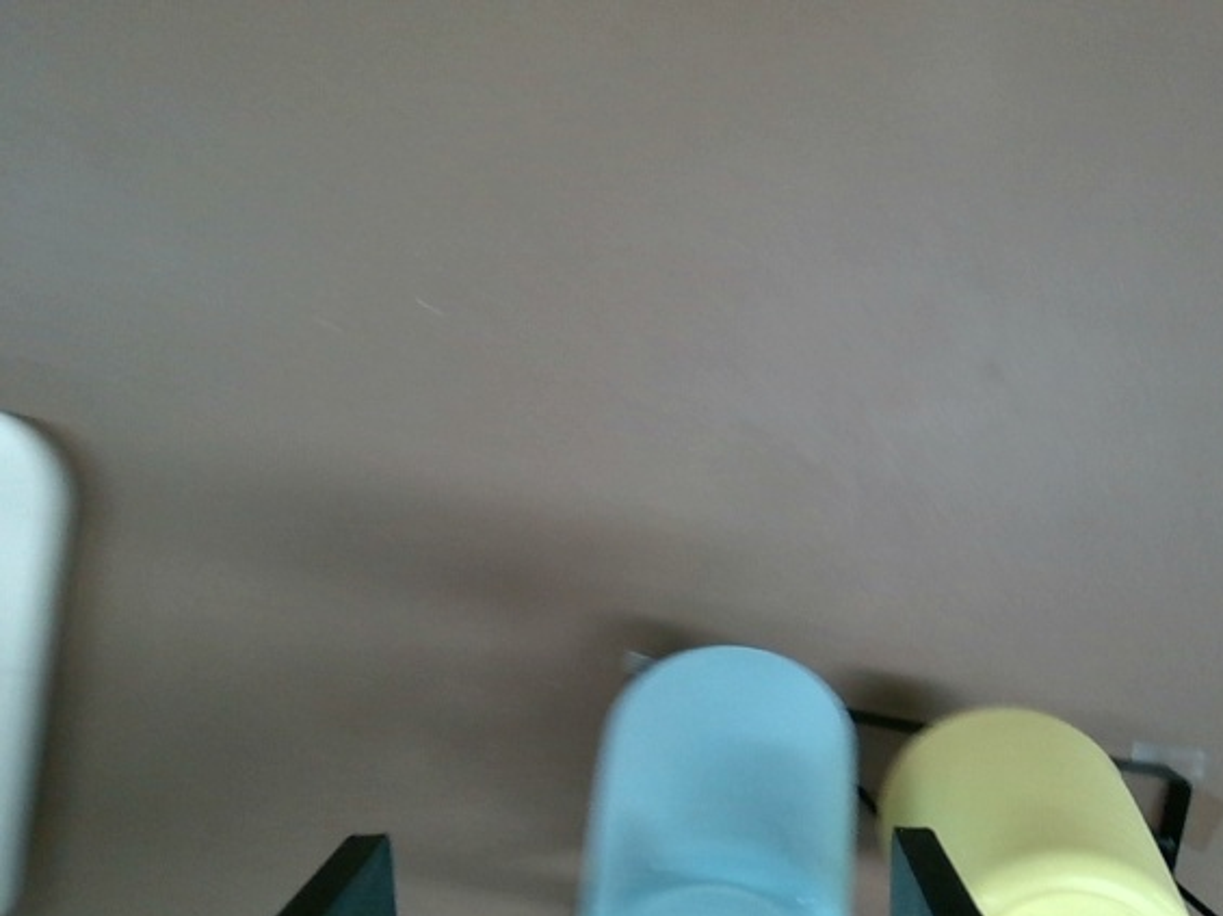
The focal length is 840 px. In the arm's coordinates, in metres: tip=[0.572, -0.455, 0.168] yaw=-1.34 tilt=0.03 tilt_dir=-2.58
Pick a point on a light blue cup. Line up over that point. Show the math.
Light blue cup: pixel (715, 908)
Spot straight below the gripper: (659, 737)
Gap right in the picture ≈ 0.013 m
Gap up in the picture ≈ -0.026 m
Picture right, in the arm's axes = (cos(yaw), sin(yaw)) = (cos(-1.34), sin(-1.34)) = (0.229, -0.973)
Picture up, in the arm's axes = (-sin(yaw), cos(yaw)) = (0.973, 0.229)
Move = gap right × picture right + gap up × picture up = 0.013 × (0.229, -0.973) + (-0.026) × (0.973, 0.229) = (-0.022, -0.019) m
Target = tip + move = (0.572, -0.455) + (-0.022, -0.019) = (0.550, -0.474) m
Length of the move = √((-0.022)² + (-0.019)²) = 0.029 m
Lined up already (within 0.02 m)? 0.029 ≥ 0.02, so no
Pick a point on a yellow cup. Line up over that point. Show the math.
Yellow cup: pixel (1035, 821)
Spot straight below the gripper: (659, 737)
Gap right in the picture ≈ 0.093 m
Gap up in the picture ≈ -0.016 m
Picture right, in the arm's axes = (cos(yaw), sin(yaw)) = (cos(-1.34), sin(-1.34)) = (0.229, -0.973)
Picture up, in the arm's axes = (-sin(yaw), cos(yaw)) = (0.973, 0.229)
Move = gap right × picture right + gap up × picture up = 0.093 × (0.229, -0.973) + (-0.016) × (0.973, 0.229) = (0.006, -0.094) m
Target = tip + move = (0.572, -0.455) + (0.006, -0.094) = (0.578, -0.549) m
Length of the move = √(0.006² + (-0.094)²) = 0.094 m
Lined up already (within 0.02 m)? 0.094 ≥ 0.02, so no
